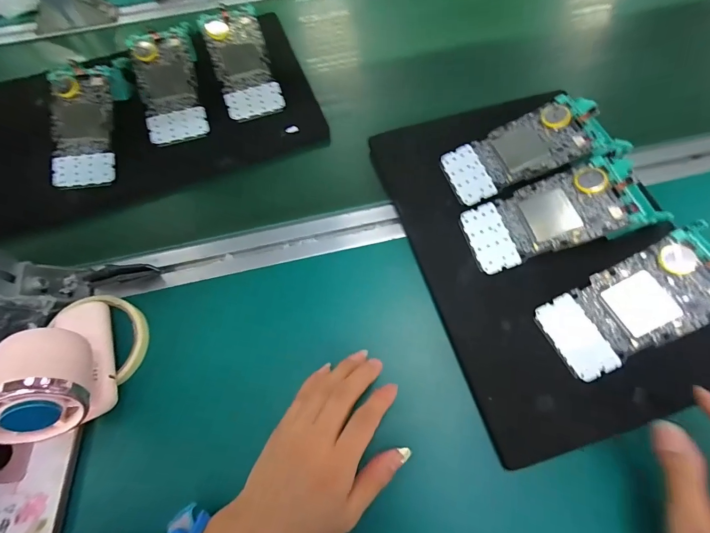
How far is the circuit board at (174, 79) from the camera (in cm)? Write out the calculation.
Endpoints: (155, 32), (180, 143)
True size ≈ 13.5 cm
Apparent size = sqrt((180 - 155)^2 + (143 - 32)^2) = 114 px
Focal length ≈ 340 px
Distance from the camera = focal length * true size / apparent size = 340 * 13.5 / 114 = 40.3 cm
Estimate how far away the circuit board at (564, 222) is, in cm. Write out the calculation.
Endpoints: (467, 242), (638, 184)
True size ≈ 16.3 cm
Apparent size = sqrt((638 - 467)^2 + (242 - 184)^2) = 181 px
Distance from the camera = focal length * true size / apparent size = 340 * 16.3 / 181 = 30.6 cm
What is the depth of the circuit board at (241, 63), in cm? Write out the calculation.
Endpoints: (223, 8), (260, 117)
True size ≈ 14.0 cm
Apparent size = sqrt((260 - 223)^2 + (117 - 8)^2) = 115 px
Distance from the camera = focal length * true size / apparent size = 340 * 14.0 / 115 = 41.4 cm
